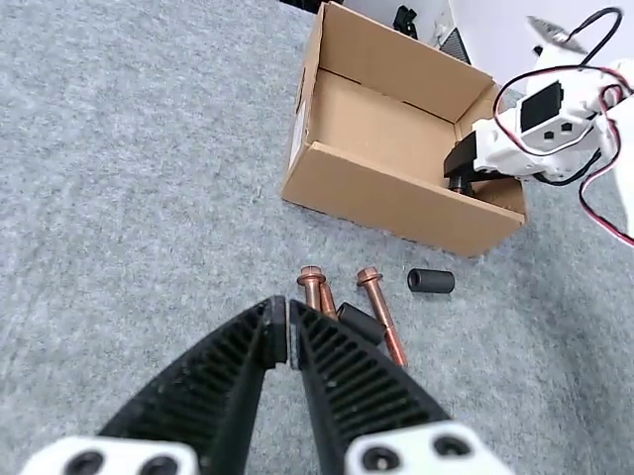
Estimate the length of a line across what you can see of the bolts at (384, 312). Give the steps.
Real span ≈ 6.7 cm
Edge pixels: (364, 268), (404, 354)
Apparent span = √((404 − 364)² + (354 − 268)²) = 95 px
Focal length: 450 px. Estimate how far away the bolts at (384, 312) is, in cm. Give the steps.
Depth = focal length × real span / apparent span = 450 × 6.7 / 95 = 31.7 cm
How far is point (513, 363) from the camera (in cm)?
34.7
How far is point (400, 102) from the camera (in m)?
0.489
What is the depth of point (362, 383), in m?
0.095
